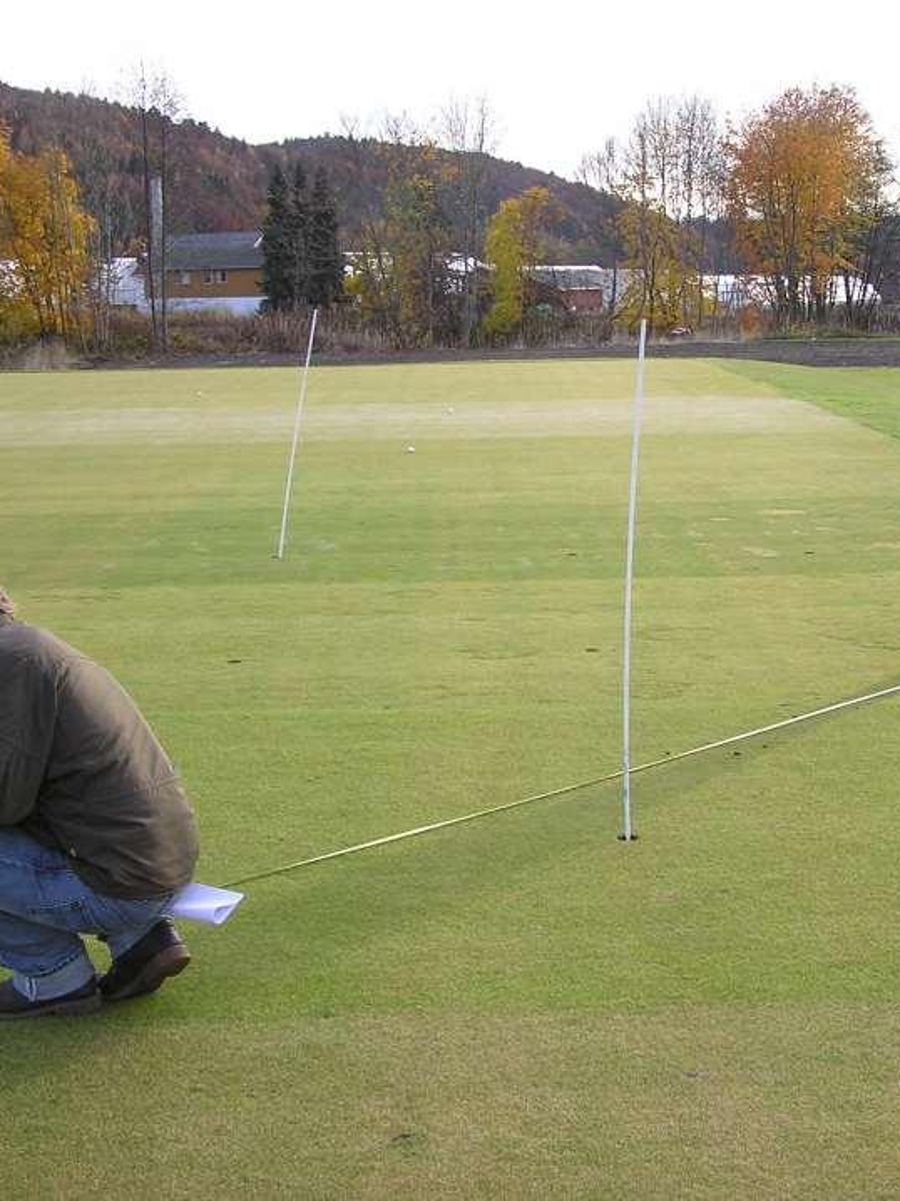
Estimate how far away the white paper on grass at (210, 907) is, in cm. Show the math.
Endpoints: (173, 898), (236, 909)
Actual span ≈ 18.9 cm
Span in the image = √((236 − 173)² + (909 − 898)²) = 64 px
Focal length ≈ 1610 px
Distance = focal length × actual span ÷ span in the image = 1610 × 18.9 ÷ 64 = 475.5 cm
